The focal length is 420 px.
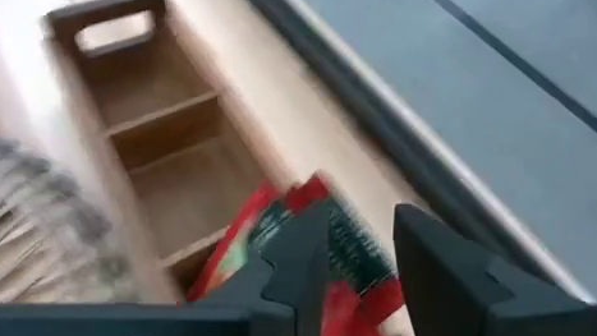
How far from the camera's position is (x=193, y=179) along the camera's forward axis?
0.792 feet

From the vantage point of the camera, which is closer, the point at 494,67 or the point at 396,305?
the point at 396,305

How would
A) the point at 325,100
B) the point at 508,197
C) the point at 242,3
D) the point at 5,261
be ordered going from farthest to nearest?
the point at 508,197 → the point at 242,3 → the point at 325,100 → the point at 5,261

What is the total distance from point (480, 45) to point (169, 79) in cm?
164.0

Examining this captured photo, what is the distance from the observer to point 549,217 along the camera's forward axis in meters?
1.188

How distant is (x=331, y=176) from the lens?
26.1 cm

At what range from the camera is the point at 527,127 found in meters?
1.388

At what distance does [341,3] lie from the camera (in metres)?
1.695

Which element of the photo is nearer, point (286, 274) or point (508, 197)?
point (286, 274)

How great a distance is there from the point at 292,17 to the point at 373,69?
1.222 metres

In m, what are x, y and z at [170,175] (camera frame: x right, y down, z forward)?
(-0.072, 0.004, 0.241)

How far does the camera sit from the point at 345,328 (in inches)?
5.78

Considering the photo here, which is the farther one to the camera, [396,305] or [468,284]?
[396,305]

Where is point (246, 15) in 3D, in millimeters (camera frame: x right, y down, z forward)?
(-43, -126, 338)

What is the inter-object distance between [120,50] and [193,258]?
151 mm

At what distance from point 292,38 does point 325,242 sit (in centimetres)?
25.2

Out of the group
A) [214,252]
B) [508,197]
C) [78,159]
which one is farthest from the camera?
[508,197]

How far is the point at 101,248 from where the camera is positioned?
22.1 cm

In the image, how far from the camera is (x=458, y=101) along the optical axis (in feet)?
4.697

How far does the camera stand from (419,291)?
0.281 feet

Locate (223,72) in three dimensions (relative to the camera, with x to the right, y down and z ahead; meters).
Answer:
(-0.054, -0.070, 0.301)

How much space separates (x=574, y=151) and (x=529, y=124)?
0.544 feet

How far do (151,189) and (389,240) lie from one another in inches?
5.43
